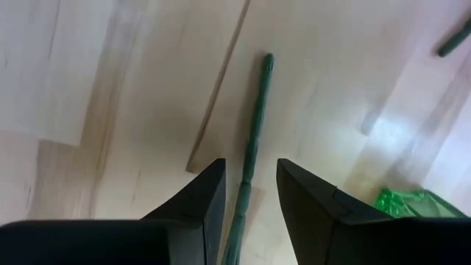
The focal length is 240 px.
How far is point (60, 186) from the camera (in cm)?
9.8
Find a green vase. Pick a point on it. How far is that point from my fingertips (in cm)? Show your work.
Where the fingertips would meet: pixel (257, 171), depth ≈ 10.9 cm
Green vase: pixel (408, 202), depth ≈ 13.7 cm
Forward = object depth − fingertip depth = 13.7 − 10.9 = 2.8 cm
Right of the fingertips ≈ 9.0 cm
Down from the fingertips ≈ 2.3 cm
Distance = √(forward² + right² + down²) = √(2.8² + 9.0² + 2.3²) = 9.7 cm
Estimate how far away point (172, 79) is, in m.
0.10
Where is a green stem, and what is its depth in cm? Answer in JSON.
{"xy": [251, 147], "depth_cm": 11.3}
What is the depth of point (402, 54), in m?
0.12
